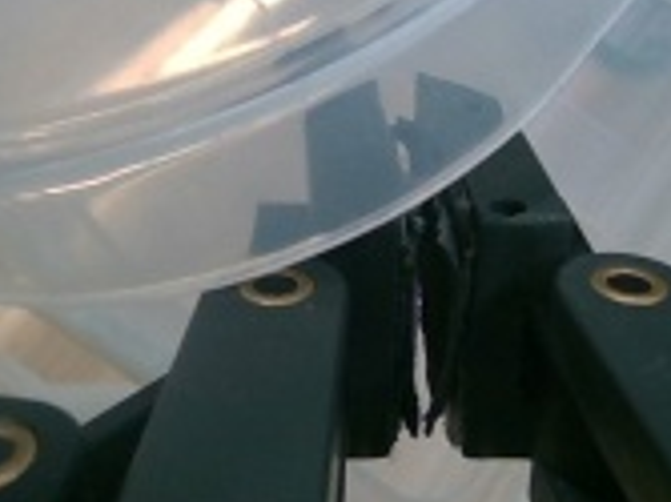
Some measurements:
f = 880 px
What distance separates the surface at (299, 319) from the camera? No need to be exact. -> Somewhere near 3 inches.
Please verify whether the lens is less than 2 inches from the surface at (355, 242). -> No.
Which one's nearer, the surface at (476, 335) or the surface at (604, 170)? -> It's the surface at (476, 335).
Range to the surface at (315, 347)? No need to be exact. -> 3 inches.
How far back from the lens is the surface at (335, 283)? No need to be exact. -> I'd estimate 3 inches.
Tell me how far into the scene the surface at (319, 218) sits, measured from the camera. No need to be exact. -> The surface at (319, 218) sits about 4 inches away.
